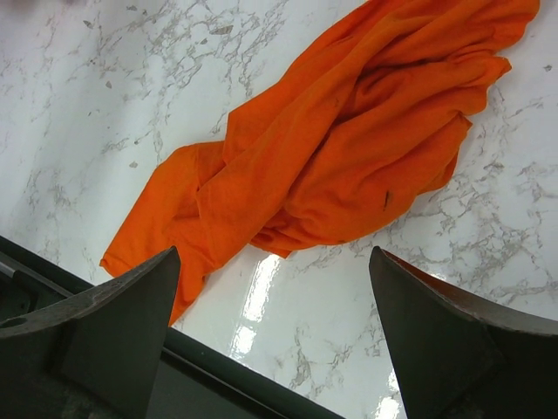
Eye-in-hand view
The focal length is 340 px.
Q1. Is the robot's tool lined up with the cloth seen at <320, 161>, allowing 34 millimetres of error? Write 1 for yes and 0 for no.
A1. 0

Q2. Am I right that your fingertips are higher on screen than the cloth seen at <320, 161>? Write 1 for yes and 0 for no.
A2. 0.

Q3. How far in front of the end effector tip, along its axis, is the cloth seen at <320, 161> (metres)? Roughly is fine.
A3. About 0.10 metres.

